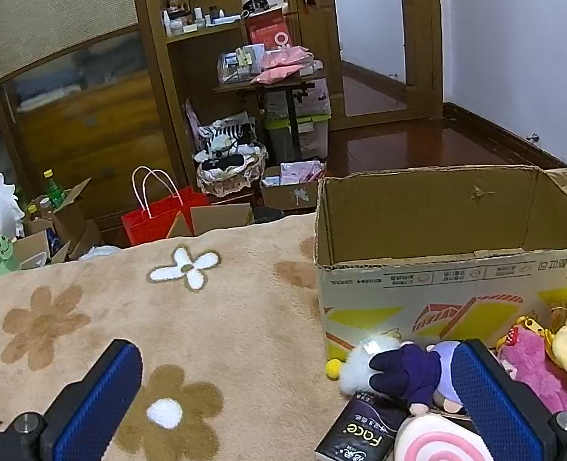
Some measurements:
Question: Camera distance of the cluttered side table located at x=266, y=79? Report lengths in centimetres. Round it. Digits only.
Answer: 111

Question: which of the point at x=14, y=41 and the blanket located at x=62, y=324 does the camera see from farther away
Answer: point at x=14, y=41

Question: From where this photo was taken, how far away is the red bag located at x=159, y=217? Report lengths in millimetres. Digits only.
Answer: 899

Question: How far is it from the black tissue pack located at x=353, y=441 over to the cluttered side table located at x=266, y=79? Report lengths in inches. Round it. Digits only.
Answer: 43

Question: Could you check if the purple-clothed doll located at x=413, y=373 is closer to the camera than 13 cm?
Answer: No.

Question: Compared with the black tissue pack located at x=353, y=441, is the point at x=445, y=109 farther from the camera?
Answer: Yes.

